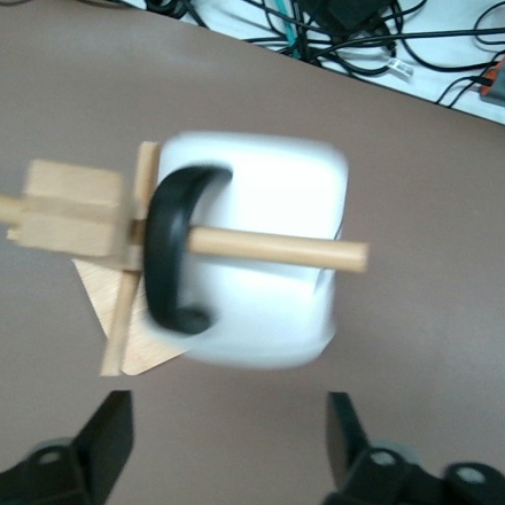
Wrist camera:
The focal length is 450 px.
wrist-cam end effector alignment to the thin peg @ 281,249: right by 0.7 inches / up by 2.6 inches
